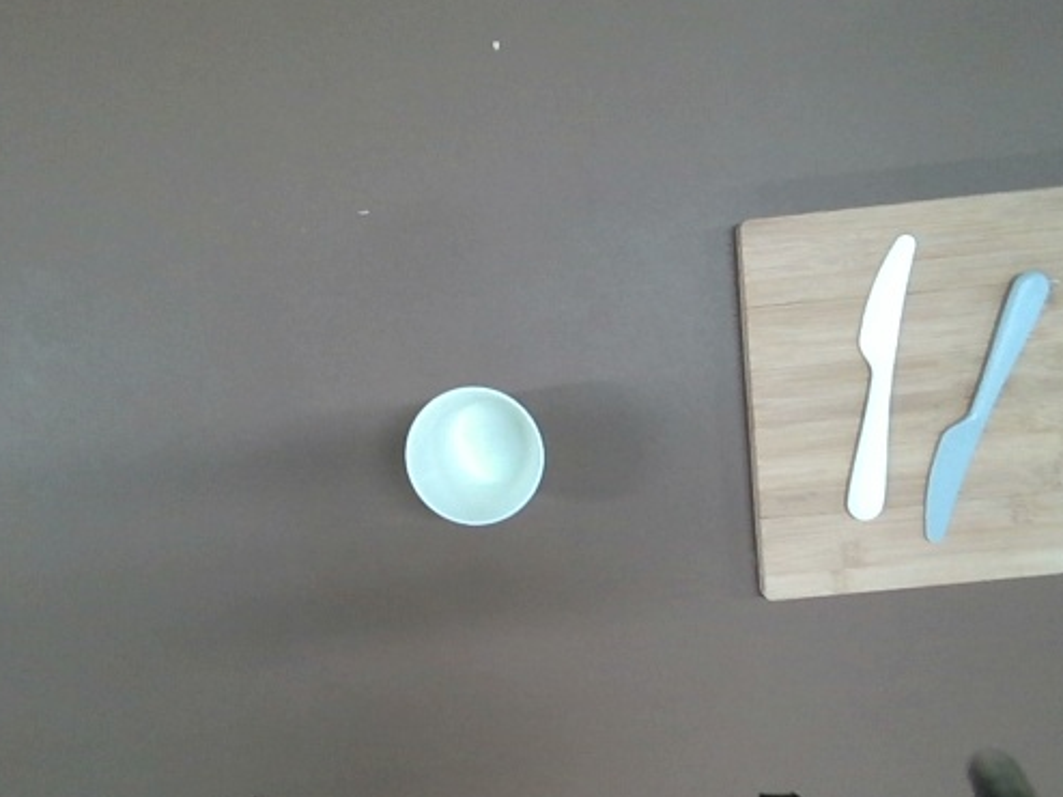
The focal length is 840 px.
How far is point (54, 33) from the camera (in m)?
0.499
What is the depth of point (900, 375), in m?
0.513
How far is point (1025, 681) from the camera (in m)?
0.560
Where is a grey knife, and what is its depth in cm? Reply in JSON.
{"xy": [1027, 296], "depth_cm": 50.1}
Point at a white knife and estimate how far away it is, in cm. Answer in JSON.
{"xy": [879, 330], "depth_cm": 50.7}
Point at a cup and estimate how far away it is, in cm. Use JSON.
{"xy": [472, 449], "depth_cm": 52.7}
